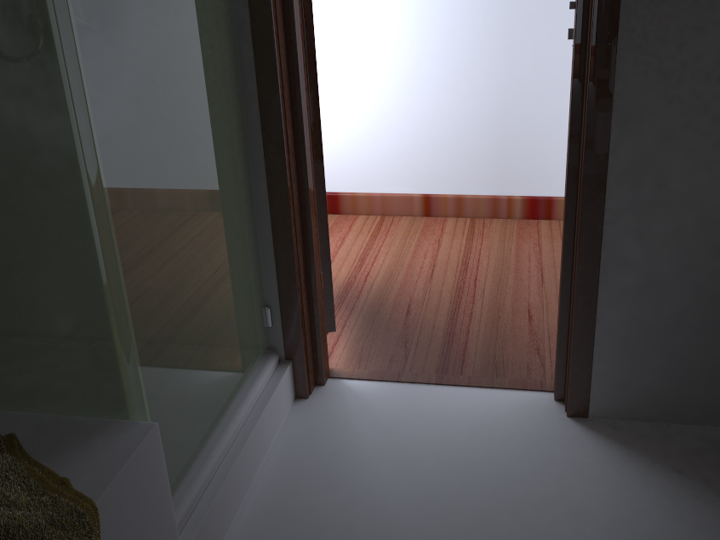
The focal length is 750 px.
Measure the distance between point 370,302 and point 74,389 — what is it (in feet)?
4.89

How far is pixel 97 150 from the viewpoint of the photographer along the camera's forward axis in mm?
1224

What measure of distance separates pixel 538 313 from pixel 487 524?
1.07 m

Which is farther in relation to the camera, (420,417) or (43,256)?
(420,417)

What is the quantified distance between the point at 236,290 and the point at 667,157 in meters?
1.10

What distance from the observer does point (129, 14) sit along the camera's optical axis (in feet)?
4.47

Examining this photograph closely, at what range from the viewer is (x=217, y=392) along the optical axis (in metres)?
1.83

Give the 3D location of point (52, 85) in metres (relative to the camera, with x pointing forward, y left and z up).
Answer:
(1.19, 0.48, 0.29)

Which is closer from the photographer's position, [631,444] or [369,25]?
[631,444]

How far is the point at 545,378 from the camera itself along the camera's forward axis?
2275mm

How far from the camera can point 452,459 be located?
1.96 m

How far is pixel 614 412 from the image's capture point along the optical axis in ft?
6.78

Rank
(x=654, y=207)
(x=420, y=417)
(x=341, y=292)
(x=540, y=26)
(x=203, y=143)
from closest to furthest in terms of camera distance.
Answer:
(x=203, y=143), (x=654, y=207), (x=420, y=417), (x=341, y=292), (x=540, y=26)

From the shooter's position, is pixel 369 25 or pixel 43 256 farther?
pixel 369 25

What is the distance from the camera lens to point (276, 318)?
7.11 ft

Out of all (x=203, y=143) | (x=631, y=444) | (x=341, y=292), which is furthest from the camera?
(x=341, y=292)

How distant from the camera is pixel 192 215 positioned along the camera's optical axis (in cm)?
166

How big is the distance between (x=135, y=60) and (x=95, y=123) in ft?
0.60

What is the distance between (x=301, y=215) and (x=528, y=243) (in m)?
1.46

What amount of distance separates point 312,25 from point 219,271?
0.70 metres

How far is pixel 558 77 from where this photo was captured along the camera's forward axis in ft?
10.6

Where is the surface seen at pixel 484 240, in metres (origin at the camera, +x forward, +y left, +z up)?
(3.30, -0.55, 0.13)

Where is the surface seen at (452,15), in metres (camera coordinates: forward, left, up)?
(3.23, -0.40, 1.10)
